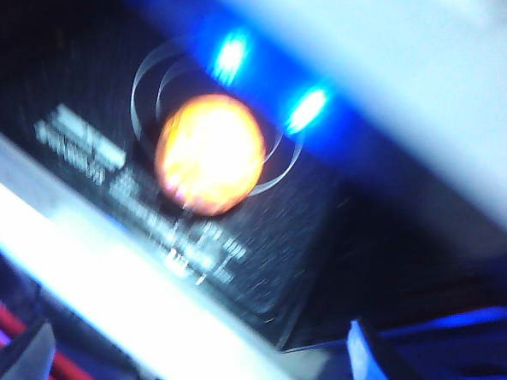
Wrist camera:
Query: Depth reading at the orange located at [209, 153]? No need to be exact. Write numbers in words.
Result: Twenty-five centimetres
